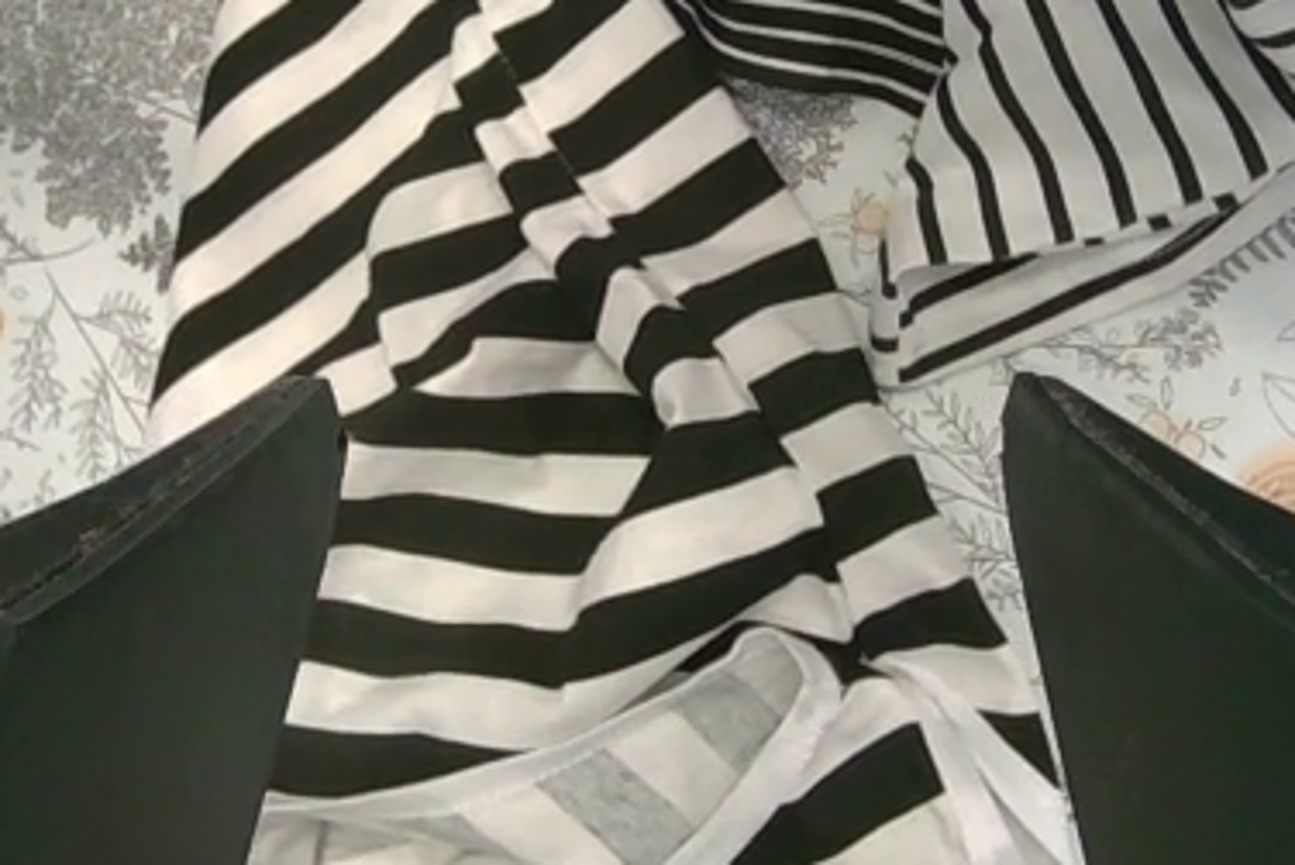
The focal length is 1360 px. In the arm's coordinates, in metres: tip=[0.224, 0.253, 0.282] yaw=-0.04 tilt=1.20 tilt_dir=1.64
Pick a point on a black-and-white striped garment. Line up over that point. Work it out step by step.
Black-and-white striped garment: at (666, 749)
Going straight down, the gripper lands at: (904, 565)
Error right in the picture ≈ -0.069 m
Error up in the picture ≈ -0.047 m
Picture right, in the arm's axes = (cos(yaw), sin(yaw)) = (cos(-0.04), sin(-0.04)) = (0.999, -0.040)
Picture up, in the arm's axes = (-sin(yaw), cos(yaw)) = (0.040, 0.999)
Move = error right × picture right + error up × picture up = -0.069 × (0.999, -0.040) + (-0.047) × (0.040, 0.999) = (-0.071, -0.044) m
Target = tip + move = (0.224, 0.253) + (-0.071, -0.044) = (0.153, 0.209) m
Length of the move = √((-0.071)² + (-0.044)²) = 0.084 m
Lined up before the move (within 0.02 m)? 0.084 ≥ 0.02, so no
